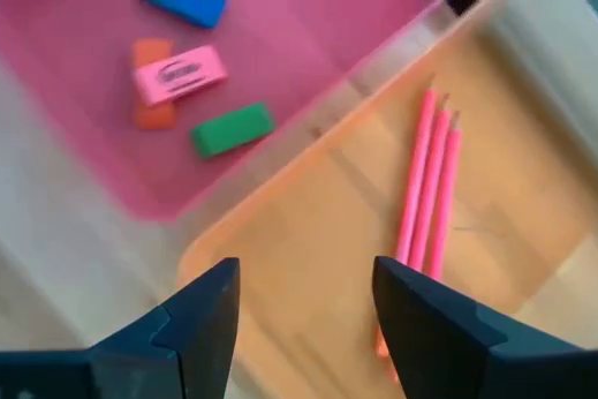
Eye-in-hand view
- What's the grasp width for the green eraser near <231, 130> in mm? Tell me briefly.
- 20 mm, roughly.
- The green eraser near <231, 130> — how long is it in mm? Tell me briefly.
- About 49 mm, I think.
